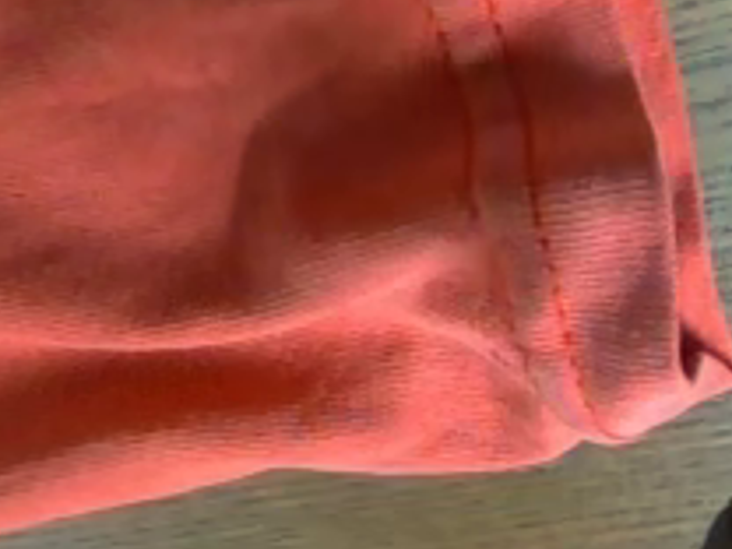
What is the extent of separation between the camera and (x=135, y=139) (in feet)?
0.444

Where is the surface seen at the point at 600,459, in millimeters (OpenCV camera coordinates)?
(30, 24, 161)

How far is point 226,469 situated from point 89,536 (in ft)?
0.115

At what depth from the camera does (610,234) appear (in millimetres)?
131

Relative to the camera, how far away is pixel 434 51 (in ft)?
0.417

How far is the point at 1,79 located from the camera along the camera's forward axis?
13.2 centimetres

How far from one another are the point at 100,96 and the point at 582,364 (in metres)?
0.064

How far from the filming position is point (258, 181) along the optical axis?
0.136 metres

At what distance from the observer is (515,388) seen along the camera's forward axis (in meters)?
0.146

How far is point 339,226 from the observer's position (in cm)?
13.4

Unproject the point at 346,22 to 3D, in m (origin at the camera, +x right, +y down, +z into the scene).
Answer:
(-0.002, -0.028, 0.126)

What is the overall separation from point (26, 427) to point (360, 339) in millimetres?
49

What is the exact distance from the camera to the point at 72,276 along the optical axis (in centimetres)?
14.5

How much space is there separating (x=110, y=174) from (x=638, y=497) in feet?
0.274

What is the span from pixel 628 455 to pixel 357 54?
0.222ft

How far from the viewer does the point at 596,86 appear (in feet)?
0.413

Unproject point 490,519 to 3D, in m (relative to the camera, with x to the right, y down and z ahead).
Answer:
(0.017, 0.034, 0.169)
